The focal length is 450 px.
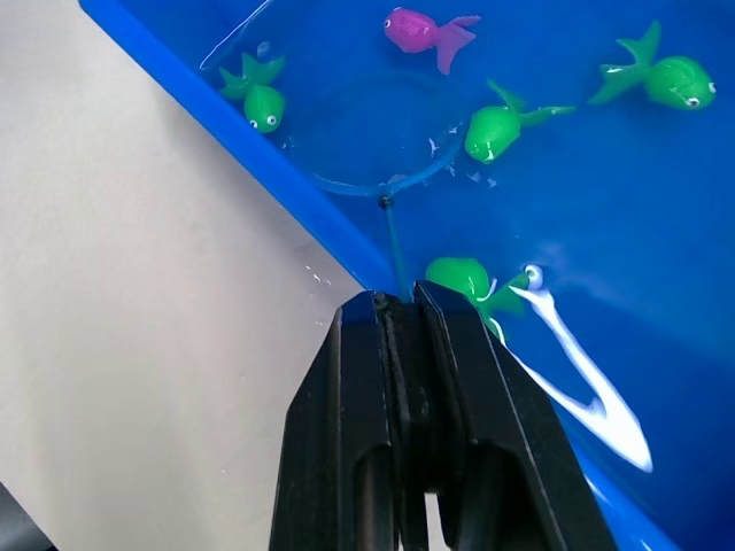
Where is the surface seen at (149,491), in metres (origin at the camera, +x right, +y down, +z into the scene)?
(-0.090, 0.091, 0.184)

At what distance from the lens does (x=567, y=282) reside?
0.154 metres

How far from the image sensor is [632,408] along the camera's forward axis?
14.4 centimetres

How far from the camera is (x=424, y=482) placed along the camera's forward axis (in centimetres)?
6.2

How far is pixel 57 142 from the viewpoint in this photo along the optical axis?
23.7cm

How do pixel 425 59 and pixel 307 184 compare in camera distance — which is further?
pixel 425 59

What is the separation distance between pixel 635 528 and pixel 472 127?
12.8cm

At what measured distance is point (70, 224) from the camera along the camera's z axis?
22.4cm

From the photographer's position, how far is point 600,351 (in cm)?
14.7

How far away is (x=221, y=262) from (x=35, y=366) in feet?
0.348

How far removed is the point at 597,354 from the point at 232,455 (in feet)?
0.463

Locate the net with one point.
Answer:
[368, 129]

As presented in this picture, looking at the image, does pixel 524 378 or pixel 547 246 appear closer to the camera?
pixel 524 378

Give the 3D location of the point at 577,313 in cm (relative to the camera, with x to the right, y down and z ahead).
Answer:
(7.1, 1.4, 15.1)

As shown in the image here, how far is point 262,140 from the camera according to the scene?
12.5cm

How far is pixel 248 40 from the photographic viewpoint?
0.203 meters

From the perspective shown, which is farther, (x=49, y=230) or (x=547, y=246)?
(x=49, y=230)

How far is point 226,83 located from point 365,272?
0.465 feet
